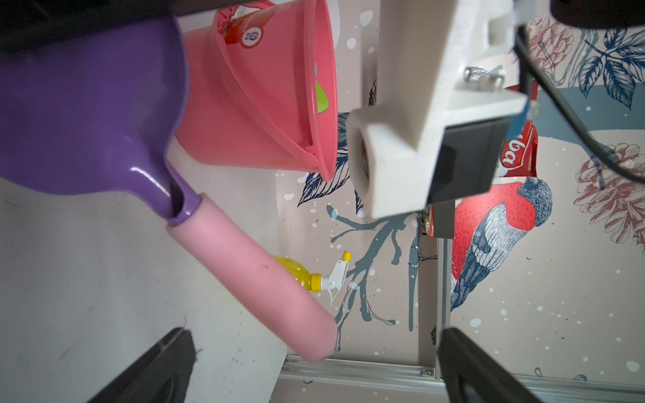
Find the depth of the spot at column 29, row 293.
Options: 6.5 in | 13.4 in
6.5 in
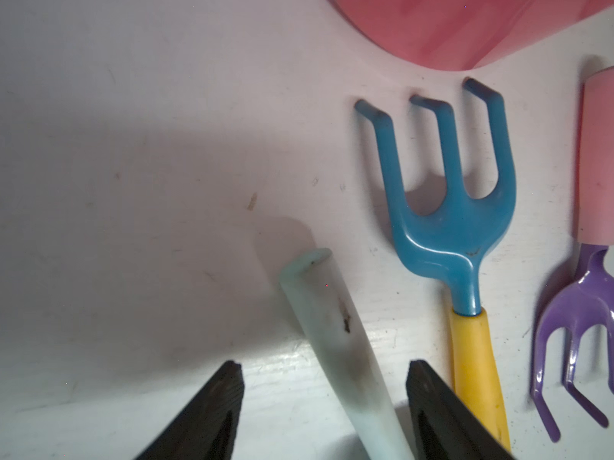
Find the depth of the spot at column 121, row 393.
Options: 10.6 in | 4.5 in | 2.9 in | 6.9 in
4.5 in
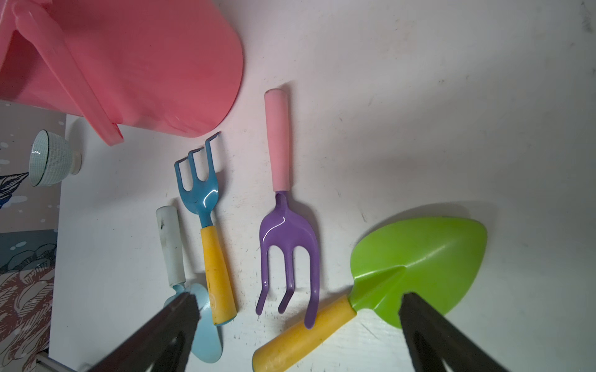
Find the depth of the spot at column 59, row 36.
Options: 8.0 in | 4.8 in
4.8 in
